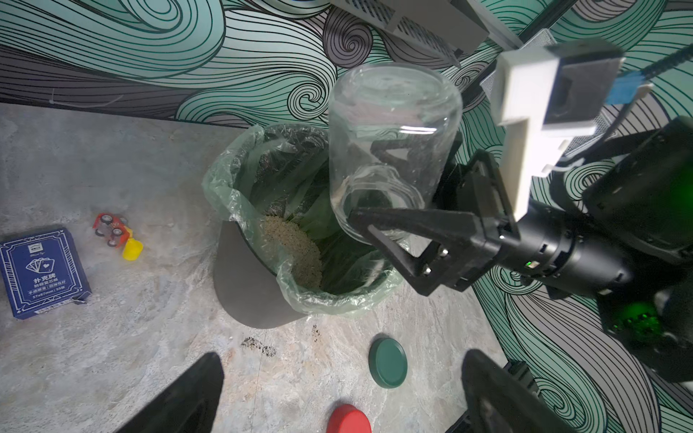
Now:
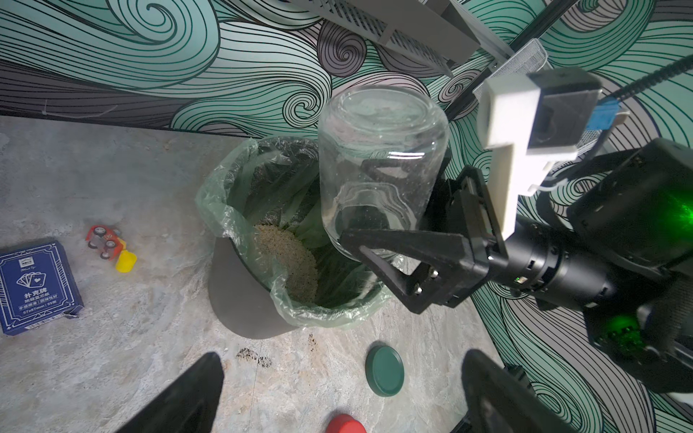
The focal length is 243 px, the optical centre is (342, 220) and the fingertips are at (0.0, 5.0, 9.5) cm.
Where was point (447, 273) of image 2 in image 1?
[457, 251]
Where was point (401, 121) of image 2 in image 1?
[414, 95]
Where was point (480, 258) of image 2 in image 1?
[492, 236]
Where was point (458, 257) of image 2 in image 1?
[469, 234]
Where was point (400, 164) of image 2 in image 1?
[411, 142]
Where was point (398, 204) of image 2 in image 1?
[407, 188]
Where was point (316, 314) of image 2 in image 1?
[322, 299]
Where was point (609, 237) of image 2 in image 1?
[628, 219]
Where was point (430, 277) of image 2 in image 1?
[440, 256]
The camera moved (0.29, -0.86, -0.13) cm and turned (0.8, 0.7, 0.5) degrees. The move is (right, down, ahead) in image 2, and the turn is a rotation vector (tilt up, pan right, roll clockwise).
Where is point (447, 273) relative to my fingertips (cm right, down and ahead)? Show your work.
In image 1: (457, 251)
Lens distortion: small, but non-square pixels can throw off triangulation
Depth by eye ≈ 15.2 cm
Right of the camera ≈ 6.6 cm
Down from the camera ≈ 3.1 cm
From the fingertips = (right, down, depth) − fingertips = (6.6, 3.1, 15.2) − (0.0, 5.0, 9.5) = (6.6, -1.9, 5.7) cm
Would closing now pinch that exact spot? no
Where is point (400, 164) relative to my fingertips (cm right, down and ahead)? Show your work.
In image 1: (411, 142)
Lens distortion: small, but non-square pixels can throw off triangulation
Depth by eye ≈ 14.1 cm
Right of the camera ≈ 3.4 cm
Down from the camera ≈ -3.1 cm
From the fingertips = (right, down, depth) − fingertips = (3.4, -3.1, 14.1) − (0.0, 5.0, 9.5) = (3.4, -8.1, 4.6) cm
Would closing now pinch that exact spot? no
